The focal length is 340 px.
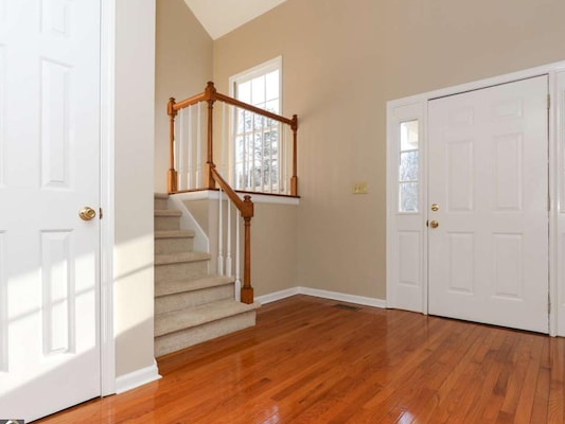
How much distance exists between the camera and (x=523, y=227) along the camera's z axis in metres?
2.71

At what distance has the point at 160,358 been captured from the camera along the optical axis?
7.37 feet

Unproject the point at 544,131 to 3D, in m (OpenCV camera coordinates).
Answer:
(2.07, -0.63, 2.62)

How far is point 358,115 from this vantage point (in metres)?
3.67

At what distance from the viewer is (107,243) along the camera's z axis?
5.80ft

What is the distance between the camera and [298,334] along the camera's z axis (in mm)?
2685

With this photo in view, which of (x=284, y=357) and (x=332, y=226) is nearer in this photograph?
(x=284, y=357)

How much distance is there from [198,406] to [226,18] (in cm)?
502

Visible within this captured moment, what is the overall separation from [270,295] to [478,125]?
8.70 feet

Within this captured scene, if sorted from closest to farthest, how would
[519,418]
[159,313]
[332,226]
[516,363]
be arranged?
1. [519,418]
2. [516,363]
3. [159,313]
4. [332,226]

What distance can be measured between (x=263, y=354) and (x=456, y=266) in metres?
1.93

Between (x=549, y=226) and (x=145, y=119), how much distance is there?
300 centimetres

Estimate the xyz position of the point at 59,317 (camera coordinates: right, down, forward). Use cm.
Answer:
(-103, 49, 161)

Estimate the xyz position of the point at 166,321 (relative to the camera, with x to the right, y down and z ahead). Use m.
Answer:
(-0.81, 0.77, 2.41)

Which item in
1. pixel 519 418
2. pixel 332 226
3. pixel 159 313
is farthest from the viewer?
pixel 332 226

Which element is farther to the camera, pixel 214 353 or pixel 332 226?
pixel 332 226

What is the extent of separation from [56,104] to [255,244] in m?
2.36

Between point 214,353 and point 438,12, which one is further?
point 438,12

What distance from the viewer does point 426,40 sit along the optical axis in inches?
126

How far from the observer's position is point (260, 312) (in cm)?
335

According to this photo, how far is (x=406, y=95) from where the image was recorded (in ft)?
10.9

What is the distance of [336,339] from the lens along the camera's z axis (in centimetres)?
256

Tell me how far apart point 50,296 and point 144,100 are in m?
1.09
